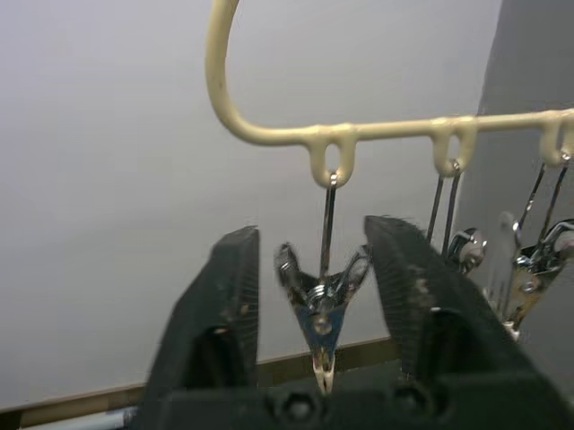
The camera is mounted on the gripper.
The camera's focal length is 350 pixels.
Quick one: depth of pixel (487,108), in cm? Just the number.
79.6
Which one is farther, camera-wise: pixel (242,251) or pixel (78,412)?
pixel (78,412)
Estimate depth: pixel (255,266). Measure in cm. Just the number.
8.8
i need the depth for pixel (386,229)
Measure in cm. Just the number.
9.2
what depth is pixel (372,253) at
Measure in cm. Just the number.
10.0
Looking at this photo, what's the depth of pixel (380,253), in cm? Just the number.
9.1
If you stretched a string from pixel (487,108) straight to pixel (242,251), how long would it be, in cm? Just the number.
88.5
